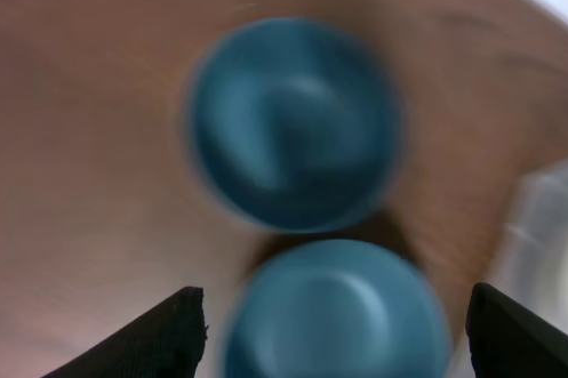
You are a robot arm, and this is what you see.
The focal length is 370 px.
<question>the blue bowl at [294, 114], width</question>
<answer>Roughly 19.3 centimetres.</answer>
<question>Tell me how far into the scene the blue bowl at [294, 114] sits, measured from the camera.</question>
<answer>It's roughly 34.4 centimetres from the lens.</answer>
